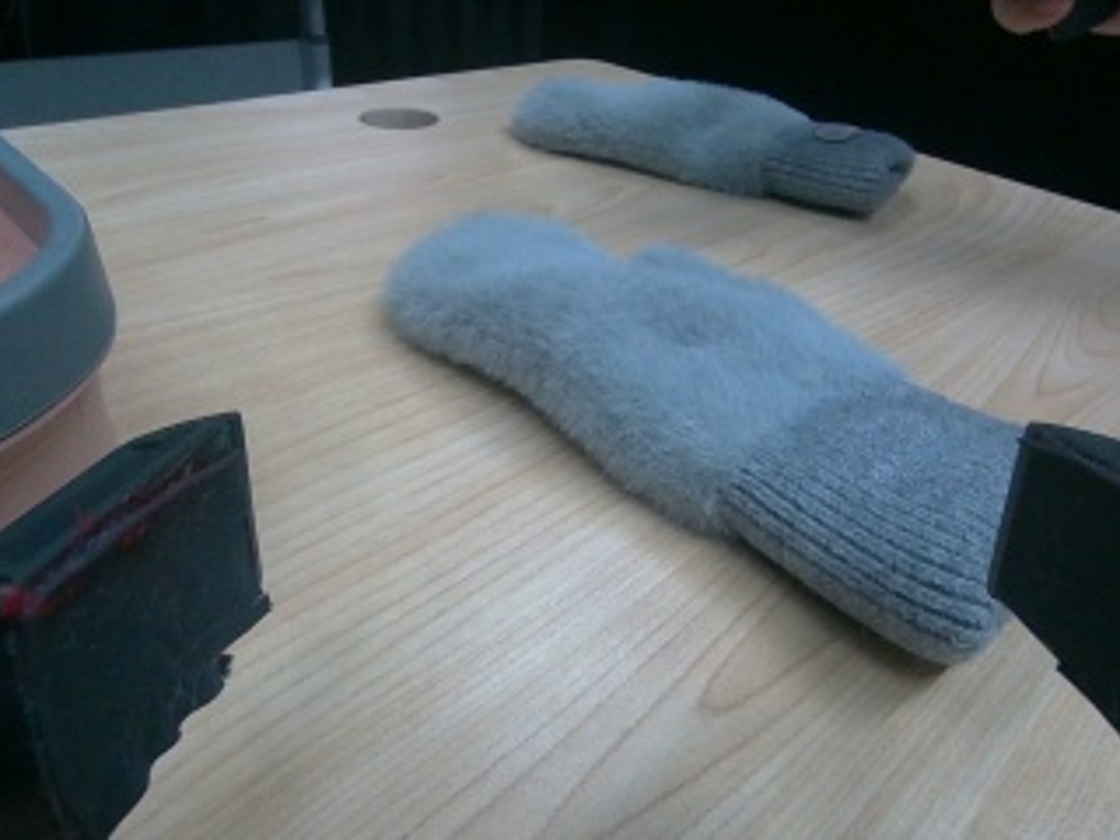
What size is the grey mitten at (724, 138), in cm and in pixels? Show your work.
Real span: about 21.2 cm
Edges: (531, 92), (902, 181)
Span in the image = sqrt((902 - 531)^2 + (181 - 92)^2) = 382 px
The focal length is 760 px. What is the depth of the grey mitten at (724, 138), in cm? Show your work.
Depth = focal length * real span / span in the image = 760 * 21.2 / 382 = 42.2 cm
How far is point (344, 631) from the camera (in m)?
0.164
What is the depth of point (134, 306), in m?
0.270
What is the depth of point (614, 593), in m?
0.178
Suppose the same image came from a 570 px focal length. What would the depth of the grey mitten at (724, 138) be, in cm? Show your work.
Depth = focal length * real span / span in the image = 570 * 21.2 / 382 = 31.6 cm
